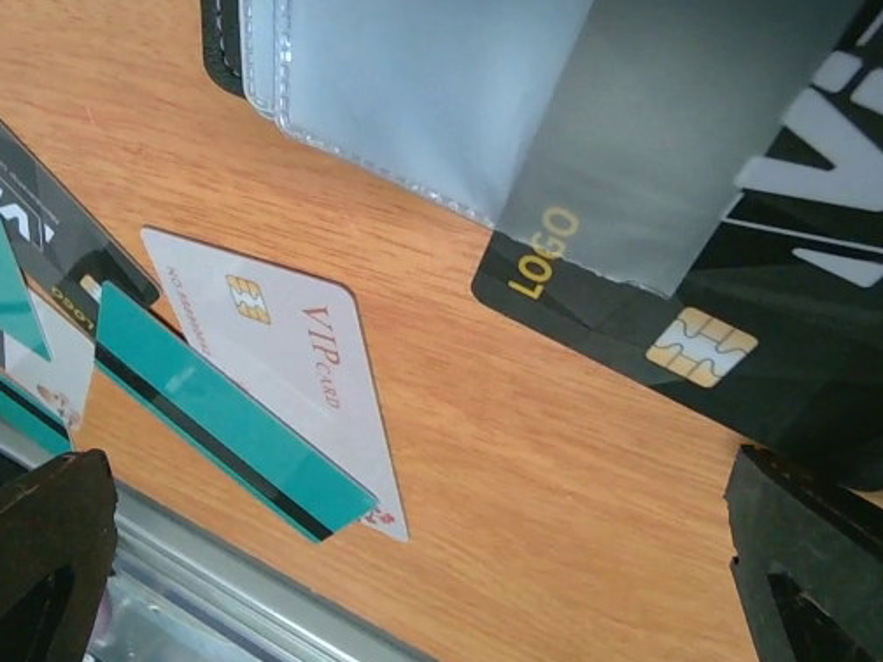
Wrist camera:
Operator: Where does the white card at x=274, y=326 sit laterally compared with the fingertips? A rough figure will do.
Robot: 30 mm left
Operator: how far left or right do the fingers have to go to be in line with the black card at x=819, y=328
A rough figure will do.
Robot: 40 mm right
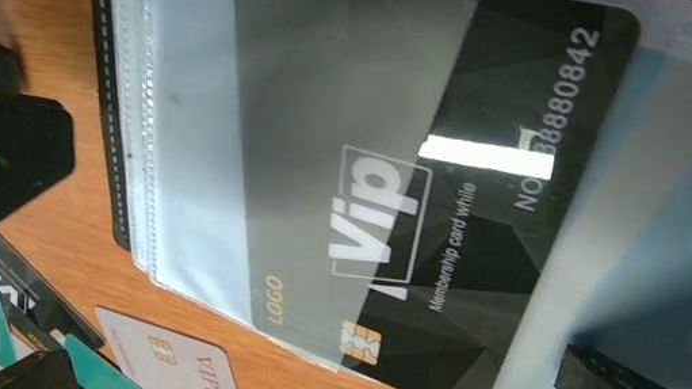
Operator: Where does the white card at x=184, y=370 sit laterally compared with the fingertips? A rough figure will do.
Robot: 43 mm left
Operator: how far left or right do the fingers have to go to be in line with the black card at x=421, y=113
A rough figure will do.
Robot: 15 mm right
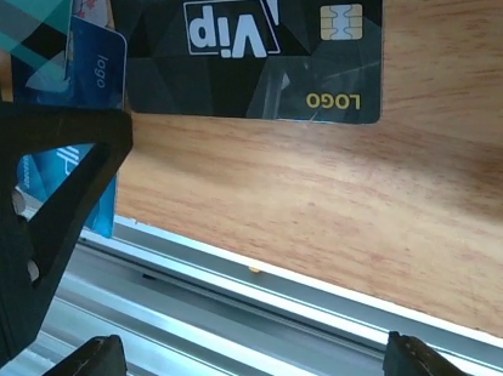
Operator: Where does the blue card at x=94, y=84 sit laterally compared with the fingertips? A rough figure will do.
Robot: 57 mm left
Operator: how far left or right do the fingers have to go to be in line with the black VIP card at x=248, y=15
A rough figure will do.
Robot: 2 mm left
